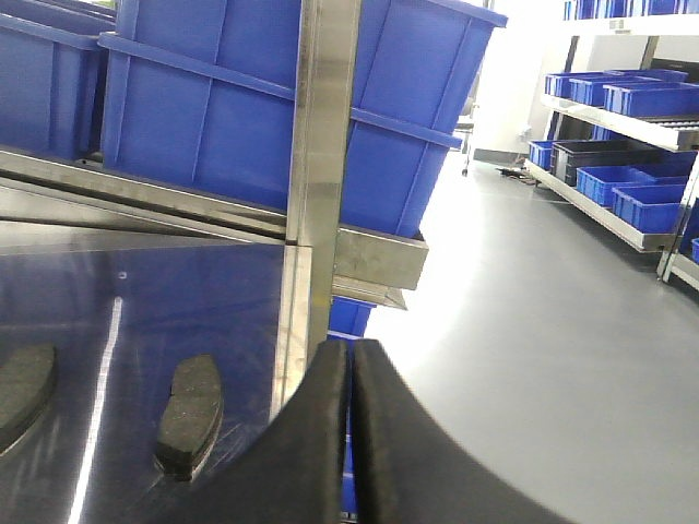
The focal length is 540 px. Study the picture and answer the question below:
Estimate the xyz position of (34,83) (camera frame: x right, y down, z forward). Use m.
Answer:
(-0.410, -0.209, 0.703)

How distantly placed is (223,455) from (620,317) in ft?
8.848

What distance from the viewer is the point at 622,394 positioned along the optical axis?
2.064 metres

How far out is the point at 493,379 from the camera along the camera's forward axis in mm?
2067

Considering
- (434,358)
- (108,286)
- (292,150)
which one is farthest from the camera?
(434,358)

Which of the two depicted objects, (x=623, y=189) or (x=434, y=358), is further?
(x=623, y=189)

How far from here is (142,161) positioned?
2.391ft

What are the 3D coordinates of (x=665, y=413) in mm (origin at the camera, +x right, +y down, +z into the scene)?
(1153, 619, 1984)

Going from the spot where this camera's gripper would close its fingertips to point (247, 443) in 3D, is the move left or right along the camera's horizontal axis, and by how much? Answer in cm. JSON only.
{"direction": "left", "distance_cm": 6.6}

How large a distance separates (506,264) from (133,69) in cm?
267.2

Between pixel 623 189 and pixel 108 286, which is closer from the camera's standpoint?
pixel 108 286

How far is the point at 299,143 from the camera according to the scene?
25.08 inches

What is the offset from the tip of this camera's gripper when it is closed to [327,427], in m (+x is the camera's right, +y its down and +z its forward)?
(-0.004, -0.002, -0.039)

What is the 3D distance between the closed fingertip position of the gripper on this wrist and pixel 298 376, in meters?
0.313

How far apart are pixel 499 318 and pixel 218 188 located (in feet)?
6.613

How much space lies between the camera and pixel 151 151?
724mm

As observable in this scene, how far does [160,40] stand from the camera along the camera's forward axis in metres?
0.671

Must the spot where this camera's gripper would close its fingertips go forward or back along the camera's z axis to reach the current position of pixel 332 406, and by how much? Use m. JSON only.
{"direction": "back", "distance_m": 0.033}

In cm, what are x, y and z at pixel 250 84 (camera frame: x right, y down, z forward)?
(-12.4, -20.1, 67.7)

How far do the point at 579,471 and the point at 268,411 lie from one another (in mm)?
1620

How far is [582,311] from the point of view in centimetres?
264.5

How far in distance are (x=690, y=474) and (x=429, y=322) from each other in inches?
42.18

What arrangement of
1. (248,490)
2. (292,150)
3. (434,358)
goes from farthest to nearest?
(434,358)
(292,150)
(248,490)

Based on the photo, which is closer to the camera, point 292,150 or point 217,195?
point 292,150

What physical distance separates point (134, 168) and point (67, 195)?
101 mm

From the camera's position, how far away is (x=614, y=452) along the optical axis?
1772 mm

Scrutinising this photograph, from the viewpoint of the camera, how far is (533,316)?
100.45 inches
